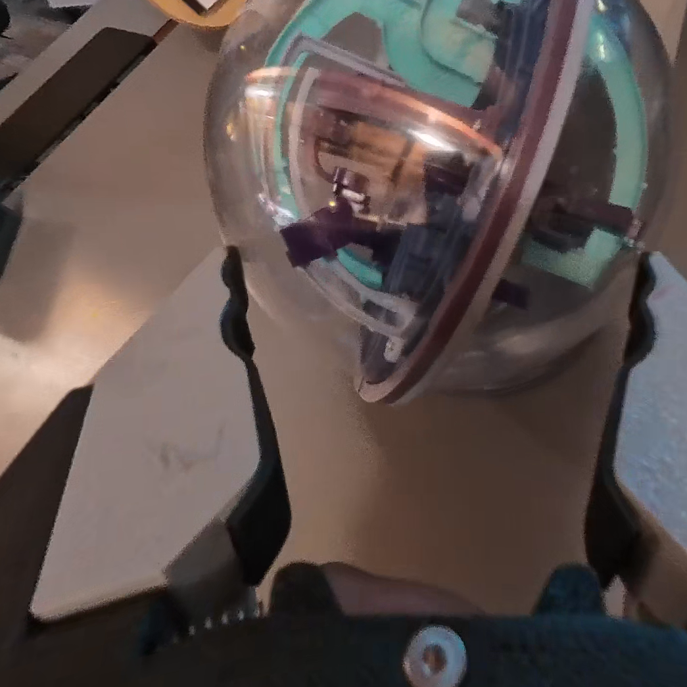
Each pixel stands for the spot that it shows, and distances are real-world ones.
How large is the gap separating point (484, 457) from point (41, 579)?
0.184 metres

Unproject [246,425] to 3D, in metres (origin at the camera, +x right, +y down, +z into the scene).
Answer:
(-0.013, 0.012, 0.084)

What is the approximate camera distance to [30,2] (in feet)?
9.911

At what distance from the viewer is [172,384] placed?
9.3 cm

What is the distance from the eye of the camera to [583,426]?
211 mm

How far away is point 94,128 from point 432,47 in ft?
1.537

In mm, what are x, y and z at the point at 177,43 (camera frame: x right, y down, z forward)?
(-149, -284, 509)

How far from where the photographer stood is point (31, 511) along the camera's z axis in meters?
0.078

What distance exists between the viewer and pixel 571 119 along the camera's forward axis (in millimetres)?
104

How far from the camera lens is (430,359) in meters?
0.116

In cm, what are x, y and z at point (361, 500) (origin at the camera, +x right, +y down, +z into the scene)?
(1.1, 6.8, 24.6)

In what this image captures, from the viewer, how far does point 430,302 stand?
4.42 inches

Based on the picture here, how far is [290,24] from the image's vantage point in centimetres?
12.8

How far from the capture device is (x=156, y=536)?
0.237 ft
